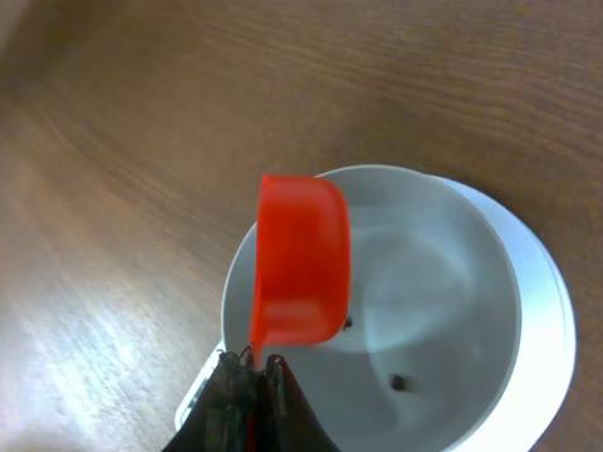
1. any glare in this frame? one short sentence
Yes, there's a bright reflection toward the lower left.
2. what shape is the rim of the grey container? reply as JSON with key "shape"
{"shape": "round"}
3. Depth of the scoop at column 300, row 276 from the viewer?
around 9.8 cm
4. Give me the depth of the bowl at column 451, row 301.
around 18.6 cm
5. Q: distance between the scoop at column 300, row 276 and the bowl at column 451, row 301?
around 11.2 cm
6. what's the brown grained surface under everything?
a wooden tabletop
